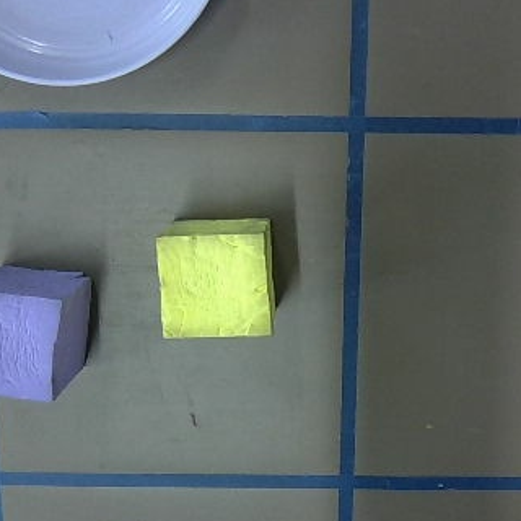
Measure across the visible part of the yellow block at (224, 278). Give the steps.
True size ≈ 6.4 cm
Edges: (159, 280), (273, 277)
Size in pixels = sqrt((273 - 159)^2 + (280 - 277)^2) = 114 px
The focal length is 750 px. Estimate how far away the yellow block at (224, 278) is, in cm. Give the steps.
Depth = focal length * true size / size in pixels = 750 * 6.4 / 114 = 42.1 cm
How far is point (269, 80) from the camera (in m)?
0.45
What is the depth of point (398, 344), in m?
0.49
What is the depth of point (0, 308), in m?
0.42
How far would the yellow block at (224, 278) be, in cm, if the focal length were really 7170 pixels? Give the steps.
Depth = focal length * true size / size in pixels = 7170 * 6.4 / 114 = 402.5 cm
